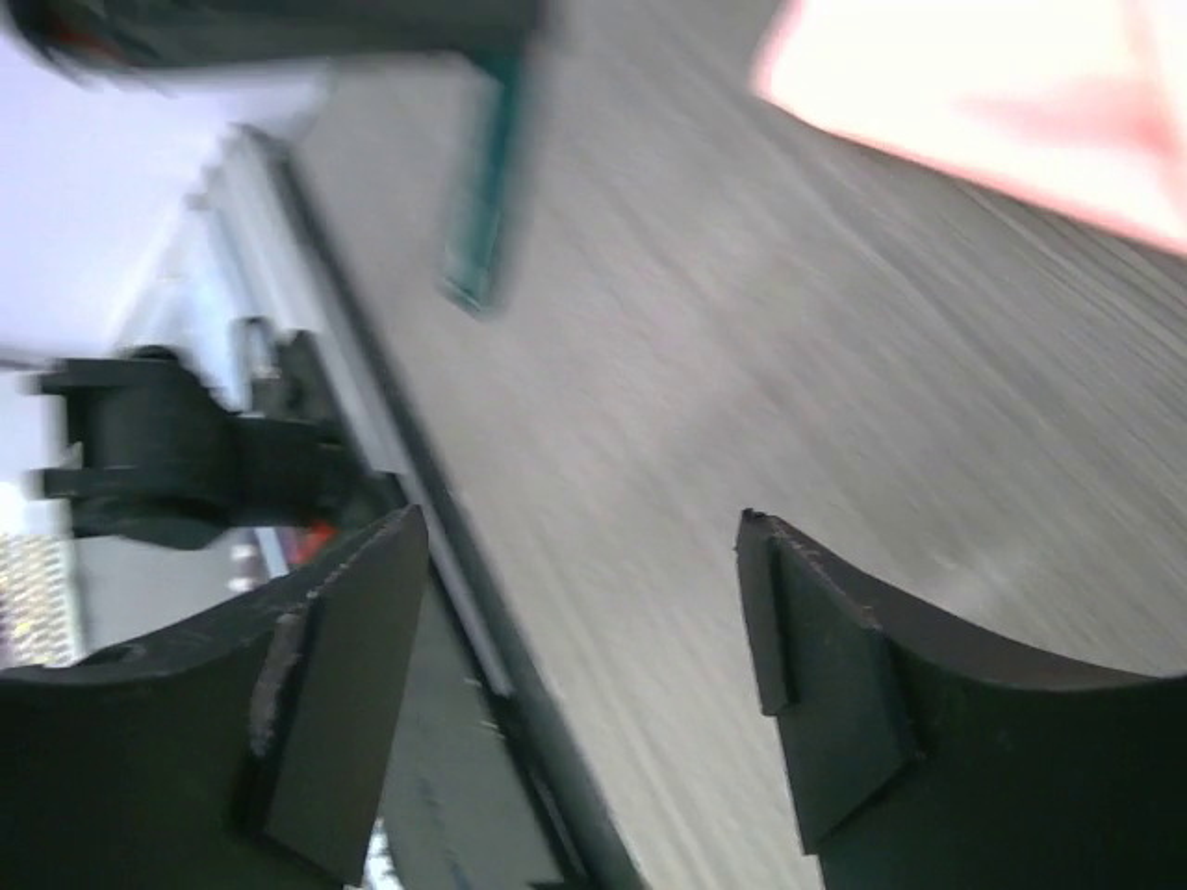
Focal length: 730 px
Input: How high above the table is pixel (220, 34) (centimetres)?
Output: 21.2
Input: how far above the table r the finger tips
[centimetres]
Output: 14.5
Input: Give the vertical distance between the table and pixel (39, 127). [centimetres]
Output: 11.3
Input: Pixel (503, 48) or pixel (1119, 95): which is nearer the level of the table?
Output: pixel (1119, 95)
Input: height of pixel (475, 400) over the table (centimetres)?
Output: 0.0
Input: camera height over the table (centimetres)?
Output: 26.5
